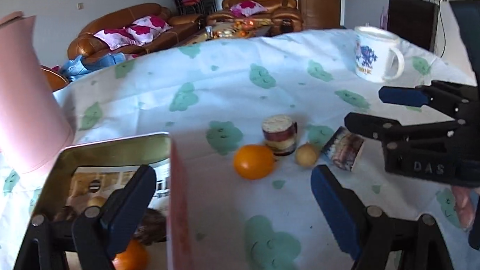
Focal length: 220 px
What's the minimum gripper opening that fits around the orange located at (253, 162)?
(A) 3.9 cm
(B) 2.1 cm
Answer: A
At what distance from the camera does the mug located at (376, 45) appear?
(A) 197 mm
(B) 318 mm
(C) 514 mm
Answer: B
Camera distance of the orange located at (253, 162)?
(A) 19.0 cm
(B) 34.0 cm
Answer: A
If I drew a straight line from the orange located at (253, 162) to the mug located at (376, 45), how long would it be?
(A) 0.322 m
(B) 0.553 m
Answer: A
